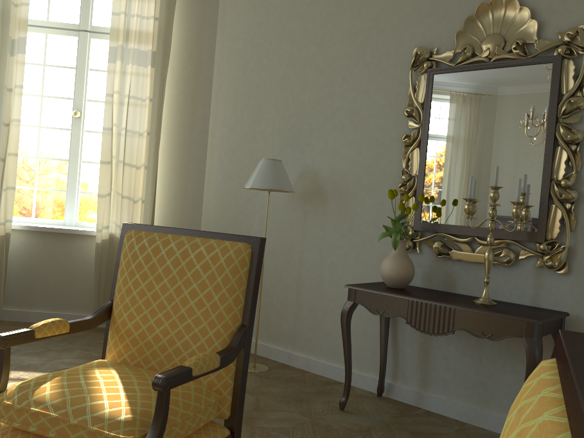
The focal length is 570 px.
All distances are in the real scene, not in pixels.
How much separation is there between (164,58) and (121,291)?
3199 mm

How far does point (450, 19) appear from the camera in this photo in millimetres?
3661

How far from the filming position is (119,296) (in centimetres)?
229

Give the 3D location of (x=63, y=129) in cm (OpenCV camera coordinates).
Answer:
(-215, -84, 536)

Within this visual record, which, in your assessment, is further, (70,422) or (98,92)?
(98,92)

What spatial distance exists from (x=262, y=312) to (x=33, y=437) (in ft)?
9.51

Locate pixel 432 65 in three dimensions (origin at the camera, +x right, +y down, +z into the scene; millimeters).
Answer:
(910, -989, 3695)

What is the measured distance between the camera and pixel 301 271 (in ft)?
14.4

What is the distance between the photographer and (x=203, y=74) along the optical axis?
202 inches

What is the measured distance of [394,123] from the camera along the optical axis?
154 inches

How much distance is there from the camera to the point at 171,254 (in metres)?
2.21

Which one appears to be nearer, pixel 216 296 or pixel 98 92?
pixel 216 296

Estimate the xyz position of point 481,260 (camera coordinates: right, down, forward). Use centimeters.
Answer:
(113, 25, 342)

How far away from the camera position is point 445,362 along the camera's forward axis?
11.8ft

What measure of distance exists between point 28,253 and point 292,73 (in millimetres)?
2814

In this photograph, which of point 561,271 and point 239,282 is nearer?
point 239,282

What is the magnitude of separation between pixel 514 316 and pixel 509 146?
3.48ft

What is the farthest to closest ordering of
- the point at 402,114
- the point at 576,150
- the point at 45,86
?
the point at 45,86 > the point at 402,114 > the point at 576,150

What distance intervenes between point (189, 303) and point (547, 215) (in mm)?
2113

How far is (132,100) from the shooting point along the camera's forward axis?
4926mm

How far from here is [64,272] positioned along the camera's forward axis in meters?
5.09

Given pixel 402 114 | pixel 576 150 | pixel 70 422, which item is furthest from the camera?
pixel 402 114

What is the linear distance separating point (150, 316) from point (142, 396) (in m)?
0.46
